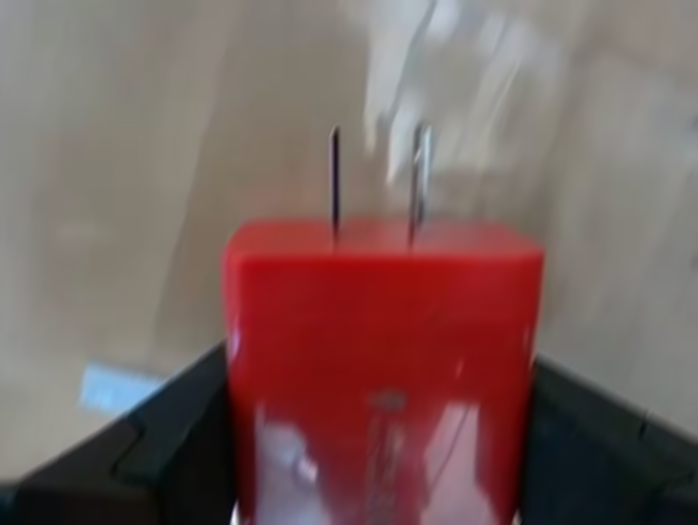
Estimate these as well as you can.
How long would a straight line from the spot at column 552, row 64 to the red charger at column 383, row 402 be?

6.6cm.

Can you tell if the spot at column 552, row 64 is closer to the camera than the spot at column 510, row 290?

No.

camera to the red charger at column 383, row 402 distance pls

8.2cm.

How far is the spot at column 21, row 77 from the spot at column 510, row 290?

8.5cm.

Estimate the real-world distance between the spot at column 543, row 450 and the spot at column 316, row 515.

3.6cm.

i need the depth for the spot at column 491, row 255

7.9cm.

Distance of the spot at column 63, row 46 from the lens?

9.1cm.

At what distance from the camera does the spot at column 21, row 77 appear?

9.1cm.

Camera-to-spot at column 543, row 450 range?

8.4cm.

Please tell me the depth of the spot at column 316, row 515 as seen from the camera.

8.6cm.

